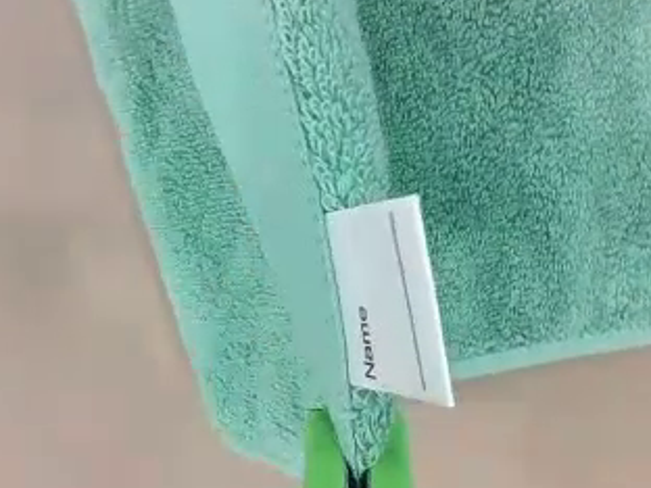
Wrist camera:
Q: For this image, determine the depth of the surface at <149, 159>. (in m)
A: 0.241 m.
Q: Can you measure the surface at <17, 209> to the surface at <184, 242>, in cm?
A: 6.8 cm.
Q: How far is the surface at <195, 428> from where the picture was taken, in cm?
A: 27.3 cm.
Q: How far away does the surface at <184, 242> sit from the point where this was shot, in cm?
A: 24.7 cm.
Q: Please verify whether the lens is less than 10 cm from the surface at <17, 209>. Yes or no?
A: No.
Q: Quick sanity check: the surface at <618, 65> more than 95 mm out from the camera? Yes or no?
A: Yes.
